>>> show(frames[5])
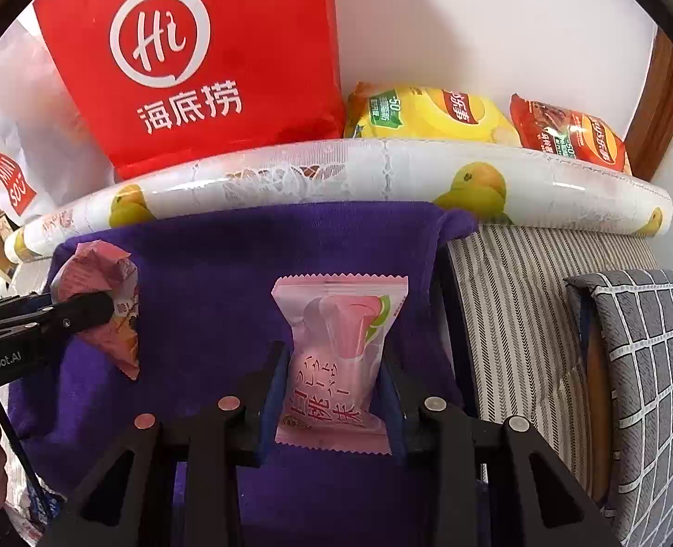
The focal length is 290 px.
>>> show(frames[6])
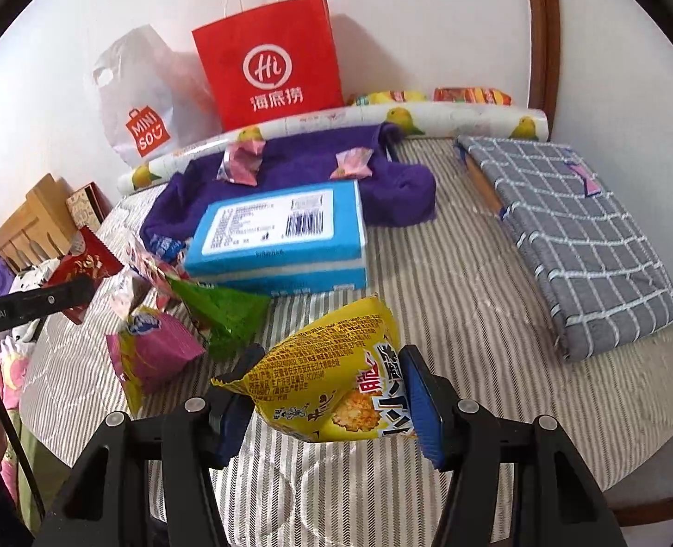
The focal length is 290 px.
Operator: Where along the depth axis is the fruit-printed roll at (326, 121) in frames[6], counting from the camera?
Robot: Approximately 40.9 centimeters
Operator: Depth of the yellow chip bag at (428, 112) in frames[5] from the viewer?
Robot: Approximately 20.2 centimeters
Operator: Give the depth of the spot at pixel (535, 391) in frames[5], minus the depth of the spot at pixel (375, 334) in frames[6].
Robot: 3.0 centimeters
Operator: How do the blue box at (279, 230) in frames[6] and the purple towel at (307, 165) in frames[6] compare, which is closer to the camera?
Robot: The blue box
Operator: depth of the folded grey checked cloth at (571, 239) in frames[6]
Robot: Approximately 21.7 centimeters
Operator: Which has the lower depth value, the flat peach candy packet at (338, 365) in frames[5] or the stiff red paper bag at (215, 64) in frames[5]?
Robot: The flat peach candy packet
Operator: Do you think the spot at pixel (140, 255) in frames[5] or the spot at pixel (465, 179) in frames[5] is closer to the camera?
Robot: The spot at pixel (465, 179) in frames[5]
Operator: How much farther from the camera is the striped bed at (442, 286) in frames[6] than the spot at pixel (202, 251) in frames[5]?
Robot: 5.3 centimeters
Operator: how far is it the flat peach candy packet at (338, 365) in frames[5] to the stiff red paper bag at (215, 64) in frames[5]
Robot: Approximately 19.1 centimeters
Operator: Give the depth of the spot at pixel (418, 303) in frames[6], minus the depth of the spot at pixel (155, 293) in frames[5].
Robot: 5.2 centimeters
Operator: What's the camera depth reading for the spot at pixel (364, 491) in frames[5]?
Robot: Approximately 10.8 centimeters
